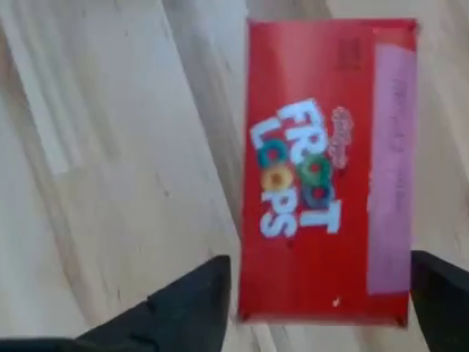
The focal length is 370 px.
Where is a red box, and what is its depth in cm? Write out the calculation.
Position in the image: (331, 74)
Edge pixels: (245, 166), (411, 173)
Size in pixels = sqrt((411 - 245)^2 + (173 - 166)^2) = 166 px
Physical size ≈ 4.2 cm
Depth = focal length * physical size / size in pixels = 370 * 4.2 / 166 = 9.4 cm
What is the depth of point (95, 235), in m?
0.203
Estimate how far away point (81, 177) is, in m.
0.203
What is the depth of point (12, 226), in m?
0.202
